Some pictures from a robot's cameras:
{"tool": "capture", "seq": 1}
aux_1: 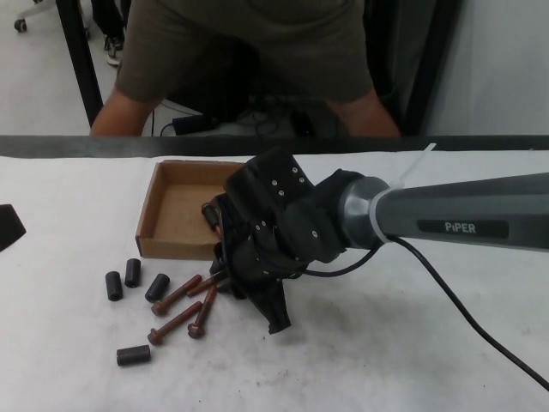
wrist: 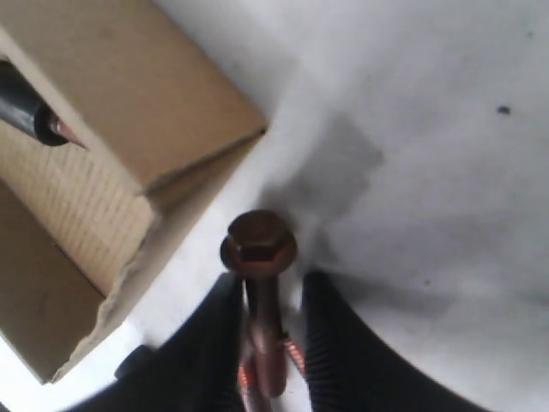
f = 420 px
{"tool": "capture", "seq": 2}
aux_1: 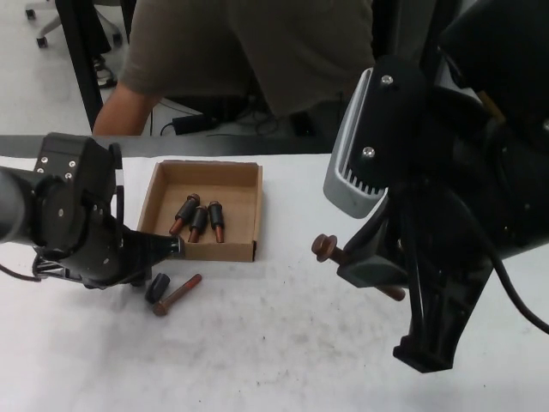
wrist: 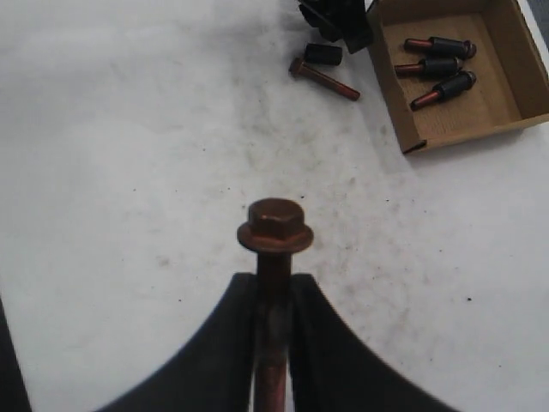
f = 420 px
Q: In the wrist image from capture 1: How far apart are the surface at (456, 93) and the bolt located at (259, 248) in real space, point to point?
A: Estimated: 56 mm.
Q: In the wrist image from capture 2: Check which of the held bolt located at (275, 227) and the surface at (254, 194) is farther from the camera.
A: The surface at (254, 194) is the farther one.
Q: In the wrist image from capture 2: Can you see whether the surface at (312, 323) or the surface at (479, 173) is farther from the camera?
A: That would be the surface at (479, 173).
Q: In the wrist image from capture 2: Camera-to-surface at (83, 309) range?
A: 330 mm, roughly.
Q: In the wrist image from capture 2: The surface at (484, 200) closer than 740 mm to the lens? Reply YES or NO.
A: YES
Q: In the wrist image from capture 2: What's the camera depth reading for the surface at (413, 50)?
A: About 437 mm from the camera.
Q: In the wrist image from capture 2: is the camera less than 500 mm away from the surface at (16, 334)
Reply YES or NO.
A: YES
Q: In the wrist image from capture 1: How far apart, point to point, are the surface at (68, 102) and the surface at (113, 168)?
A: 14 mm
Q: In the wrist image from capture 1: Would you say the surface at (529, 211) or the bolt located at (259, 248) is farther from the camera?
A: Looks like the bolt located at (259, 248).
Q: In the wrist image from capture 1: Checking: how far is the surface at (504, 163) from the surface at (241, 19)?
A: That's roughly 62 mm.
